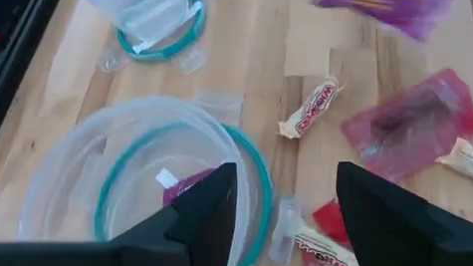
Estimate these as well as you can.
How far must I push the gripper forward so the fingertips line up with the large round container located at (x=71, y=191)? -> ~180 mm
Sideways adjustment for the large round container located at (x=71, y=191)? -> Left: 201 mm
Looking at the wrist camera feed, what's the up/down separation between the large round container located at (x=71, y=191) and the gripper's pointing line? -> Down: 119 mm
